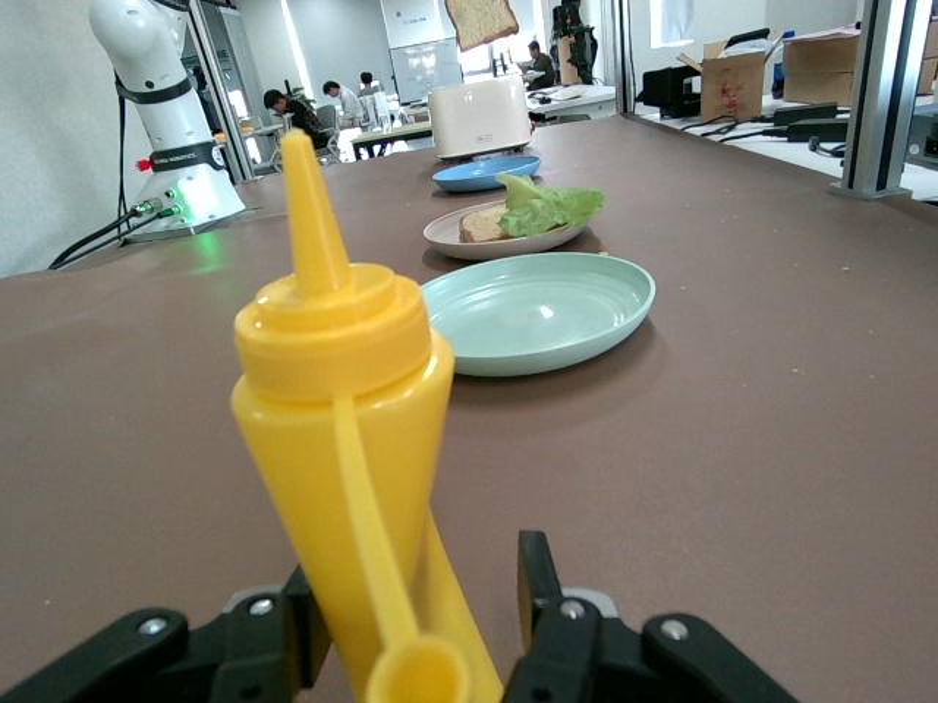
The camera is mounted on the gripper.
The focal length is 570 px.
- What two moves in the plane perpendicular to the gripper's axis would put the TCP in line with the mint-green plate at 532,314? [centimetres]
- You'd move 6 centimetres right and 6 centimetres up.
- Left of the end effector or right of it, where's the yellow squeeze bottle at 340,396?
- Left for the yellow squeeze bottle at 340,396.
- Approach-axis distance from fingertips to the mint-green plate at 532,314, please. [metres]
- Approximately 0.29 metres.
